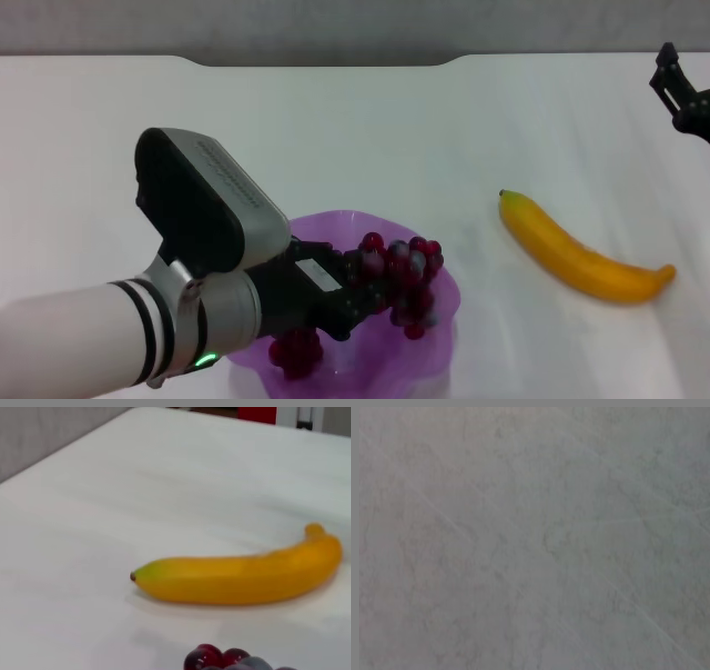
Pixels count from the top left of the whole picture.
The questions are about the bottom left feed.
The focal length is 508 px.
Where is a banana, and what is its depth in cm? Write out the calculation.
Location: (239, 575)
Edges: (150, 596), (342, 551)
Span in the image = √((342 - 150)² + (596 - 551)²) = 197 px
Real span ≈ 16.8 cm
Depth = focal length × real span / span in the image = 508 × 16.8 / 197 = 43.3 cm
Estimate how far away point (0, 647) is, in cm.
41.0
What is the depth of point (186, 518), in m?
0.54
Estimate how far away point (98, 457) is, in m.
0.69
